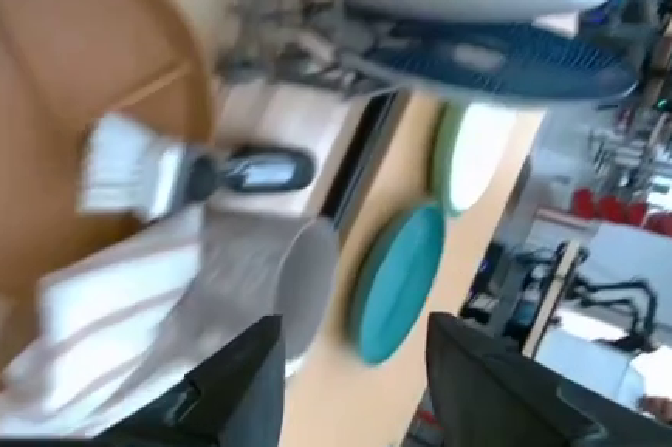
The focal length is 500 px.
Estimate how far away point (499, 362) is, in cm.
7.9
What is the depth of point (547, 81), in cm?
29.1
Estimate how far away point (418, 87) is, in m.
0.297
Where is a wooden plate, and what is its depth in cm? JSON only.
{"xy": [3, 59], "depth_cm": 23.5}
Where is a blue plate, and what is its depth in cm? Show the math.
Pixel: (398, 269)
Edge pixels: (362, 359), (426, 205)
Span in the image = sqrt((426 - 362)^2 + (359 - 205)^2) = 167 px
True span ≈ 24.0 cm
Distance = focal length * true span / span in the image = 500 * 24.0 / 167 = 71.9 cm
